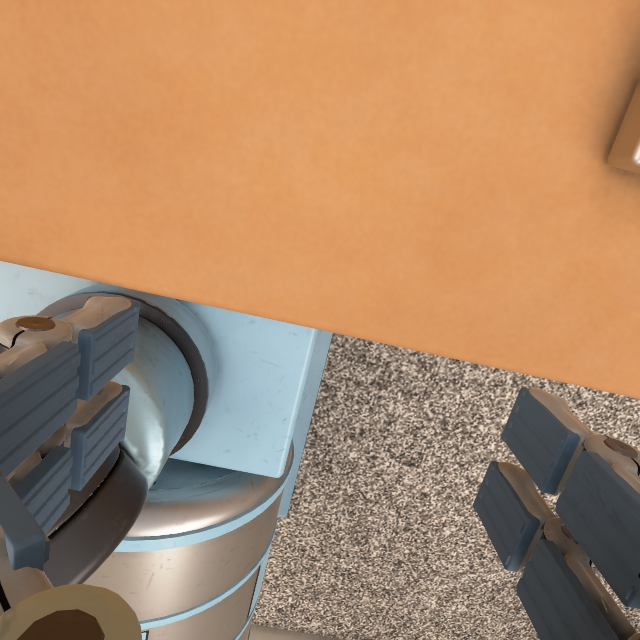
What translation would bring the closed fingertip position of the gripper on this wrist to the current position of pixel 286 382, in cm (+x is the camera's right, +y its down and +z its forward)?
(-3.9, 4.3, 37.6)

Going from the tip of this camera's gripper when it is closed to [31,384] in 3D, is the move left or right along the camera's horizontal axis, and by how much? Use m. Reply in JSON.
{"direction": "left", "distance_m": 0.055}

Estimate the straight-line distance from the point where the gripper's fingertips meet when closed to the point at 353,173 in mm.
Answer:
243

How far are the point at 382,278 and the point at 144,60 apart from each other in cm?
23.6

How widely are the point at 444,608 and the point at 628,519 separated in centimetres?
164.9

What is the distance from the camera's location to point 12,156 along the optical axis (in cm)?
33.7

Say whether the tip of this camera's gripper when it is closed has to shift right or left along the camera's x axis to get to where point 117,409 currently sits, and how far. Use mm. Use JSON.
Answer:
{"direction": "left", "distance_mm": 60}

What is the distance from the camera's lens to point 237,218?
352 mm

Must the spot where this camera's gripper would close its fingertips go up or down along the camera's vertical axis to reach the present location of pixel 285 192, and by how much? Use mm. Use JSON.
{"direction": "up", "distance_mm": 128}

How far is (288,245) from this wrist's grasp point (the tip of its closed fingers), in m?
0.233

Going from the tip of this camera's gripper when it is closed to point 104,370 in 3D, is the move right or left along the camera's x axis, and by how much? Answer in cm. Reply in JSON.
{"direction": "left", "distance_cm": 5.7}

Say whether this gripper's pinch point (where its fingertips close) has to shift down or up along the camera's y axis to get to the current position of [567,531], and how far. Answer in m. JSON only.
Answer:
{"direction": "down", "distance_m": 0.028}

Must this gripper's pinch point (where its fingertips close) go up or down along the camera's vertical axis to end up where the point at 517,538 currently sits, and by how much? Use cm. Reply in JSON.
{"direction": "down", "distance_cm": 3.3}

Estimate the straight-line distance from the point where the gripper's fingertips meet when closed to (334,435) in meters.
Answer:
1.134

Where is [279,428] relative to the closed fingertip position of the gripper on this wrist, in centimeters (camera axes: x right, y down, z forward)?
(-4.8, 10.1, 39.4)

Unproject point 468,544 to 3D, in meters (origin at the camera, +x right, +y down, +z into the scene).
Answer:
(0.450, 0.680, 1.363)

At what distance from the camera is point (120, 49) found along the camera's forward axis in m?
0.316

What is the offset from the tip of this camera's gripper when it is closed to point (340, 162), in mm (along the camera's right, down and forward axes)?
(16, -149, 194)

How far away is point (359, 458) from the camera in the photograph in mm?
1266

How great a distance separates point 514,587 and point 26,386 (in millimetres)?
1707
